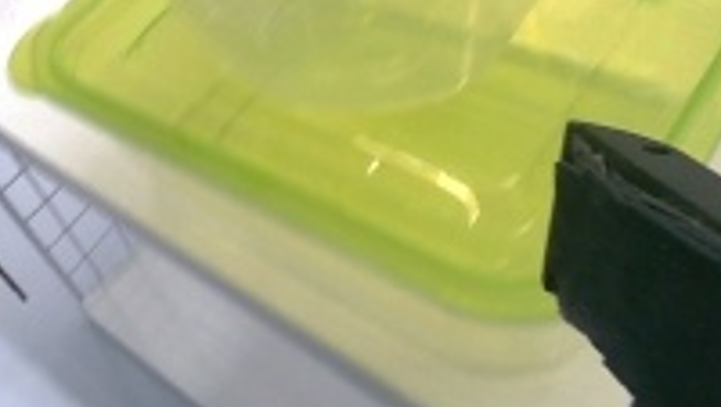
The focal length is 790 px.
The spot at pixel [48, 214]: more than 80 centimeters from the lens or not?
no
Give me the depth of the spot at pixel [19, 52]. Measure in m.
about 0.187 meters
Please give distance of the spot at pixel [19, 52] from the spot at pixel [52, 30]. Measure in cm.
about 1.0 centimeters
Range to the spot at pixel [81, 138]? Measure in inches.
about 9.3 inches
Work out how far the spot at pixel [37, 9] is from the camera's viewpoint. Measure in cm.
about 28.8 centimeters
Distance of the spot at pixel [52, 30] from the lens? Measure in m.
about 0.190 meters
